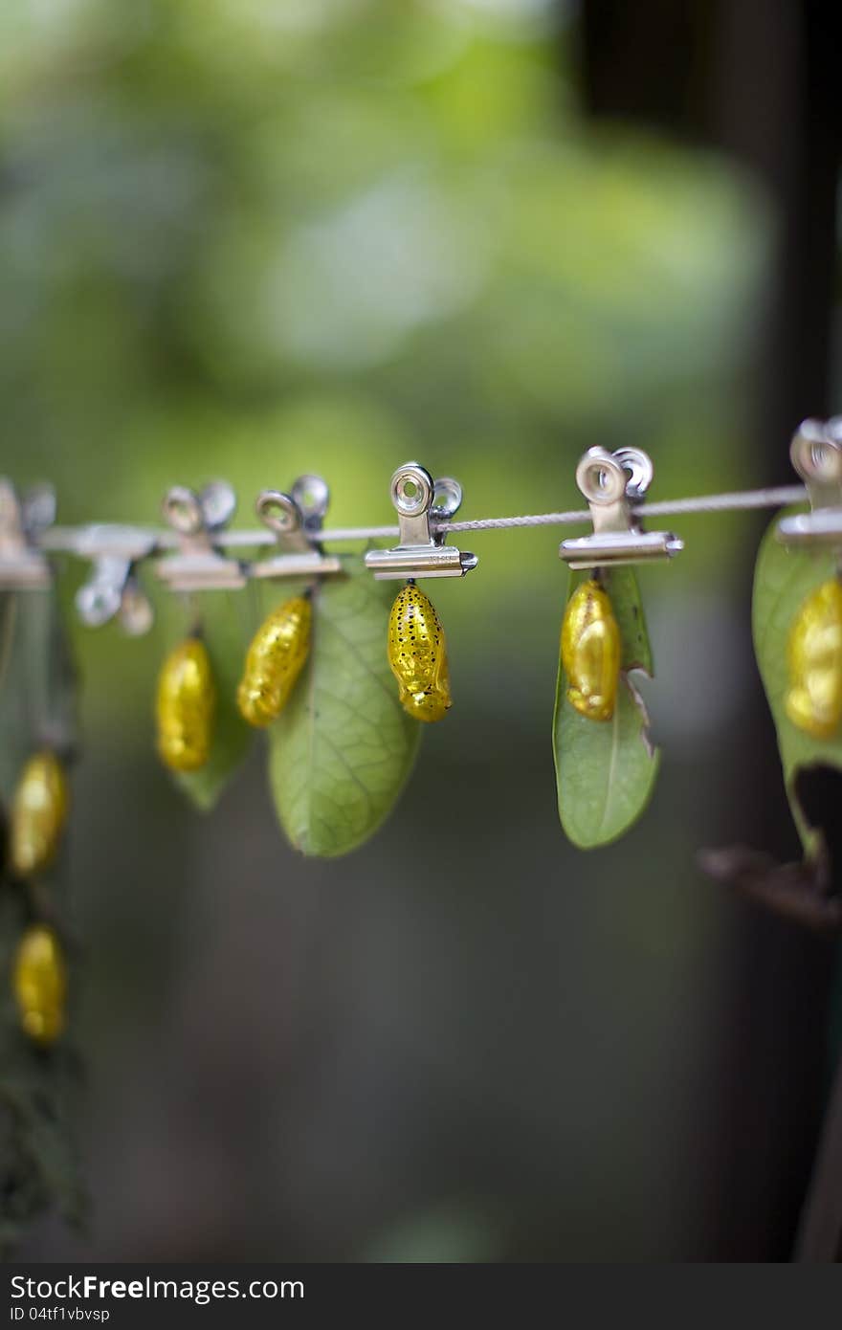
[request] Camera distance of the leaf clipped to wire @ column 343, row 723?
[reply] 38.8 cm, roughly.
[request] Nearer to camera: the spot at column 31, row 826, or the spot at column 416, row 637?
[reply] The spot at column 416, row 637, it seems.
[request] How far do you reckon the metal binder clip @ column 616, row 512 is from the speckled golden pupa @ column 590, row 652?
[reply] Estimated: 3.0 cm.
